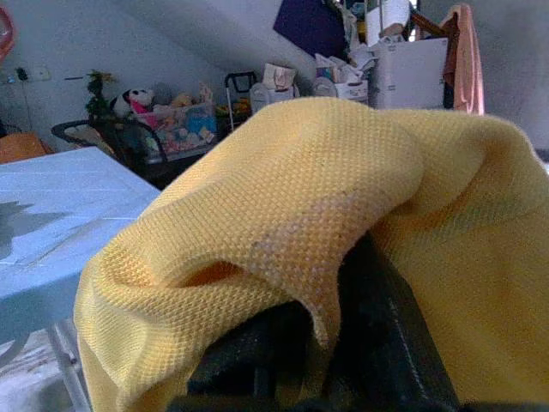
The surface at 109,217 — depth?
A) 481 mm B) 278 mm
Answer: A) 481 mm
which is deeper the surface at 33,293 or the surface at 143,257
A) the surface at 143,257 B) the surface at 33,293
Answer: B) the surface at 33,293
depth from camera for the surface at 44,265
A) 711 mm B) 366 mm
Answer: B) 366 mm
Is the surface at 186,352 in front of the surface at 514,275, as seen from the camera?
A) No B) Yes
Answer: B) Yes
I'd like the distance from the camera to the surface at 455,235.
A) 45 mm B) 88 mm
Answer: B) 88 mm
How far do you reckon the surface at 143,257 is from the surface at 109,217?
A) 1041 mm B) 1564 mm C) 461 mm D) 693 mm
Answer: C) 461 mm
